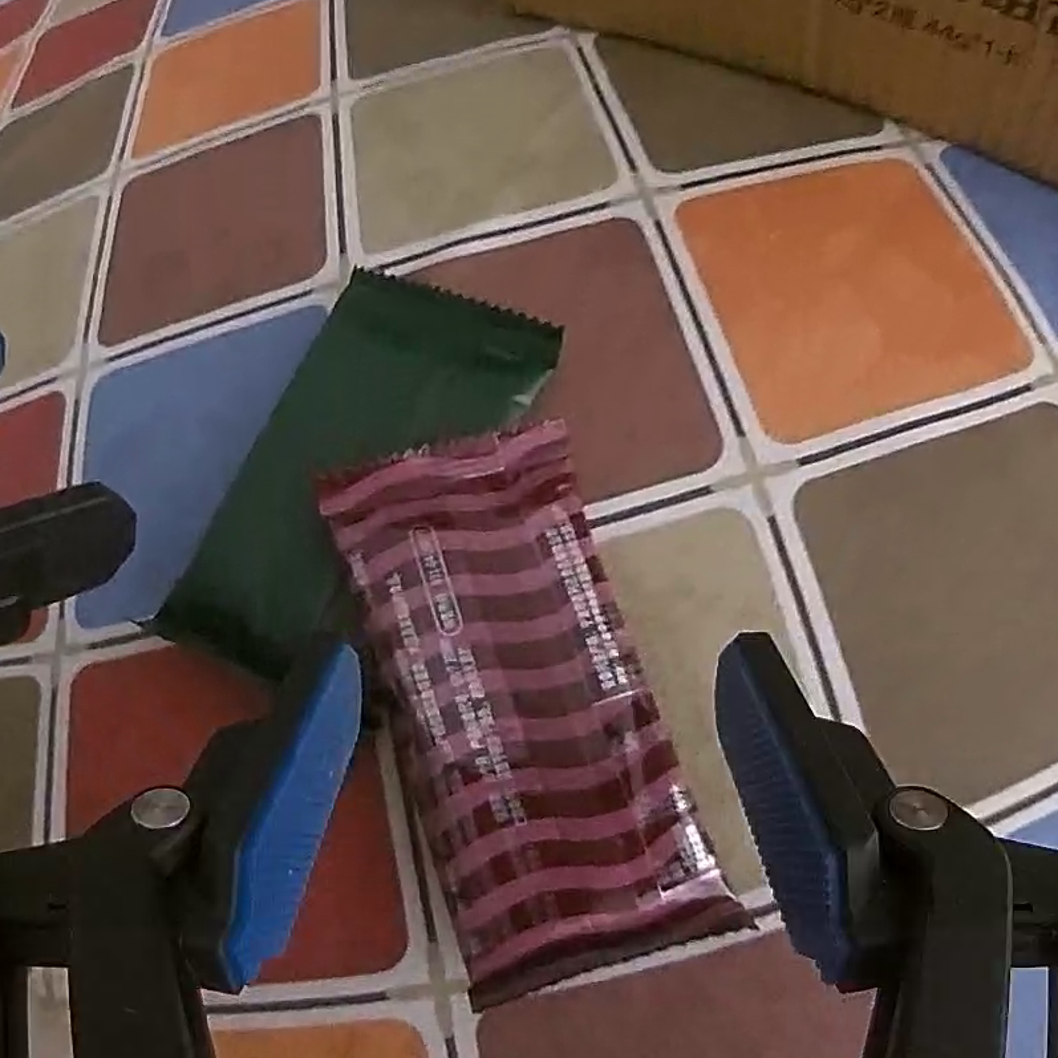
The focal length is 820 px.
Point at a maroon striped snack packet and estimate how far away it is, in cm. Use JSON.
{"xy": [566, 842], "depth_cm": 11.4}
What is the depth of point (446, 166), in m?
0.204
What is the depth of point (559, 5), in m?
0.220
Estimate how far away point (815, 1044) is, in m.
0.099
